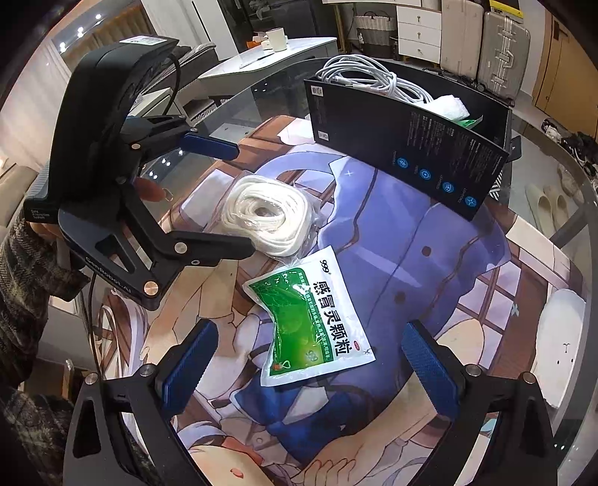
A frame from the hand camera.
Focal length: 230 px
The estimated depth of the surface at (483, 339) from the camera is 12cm.
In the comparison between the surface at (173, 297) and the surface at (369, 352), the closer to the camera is the surface at (369, 352).
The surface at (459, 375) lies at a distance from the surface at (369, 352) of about 7cm.
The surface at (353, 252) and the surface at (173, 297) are 16cm apart.
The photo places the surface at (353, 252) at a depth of 16cm.
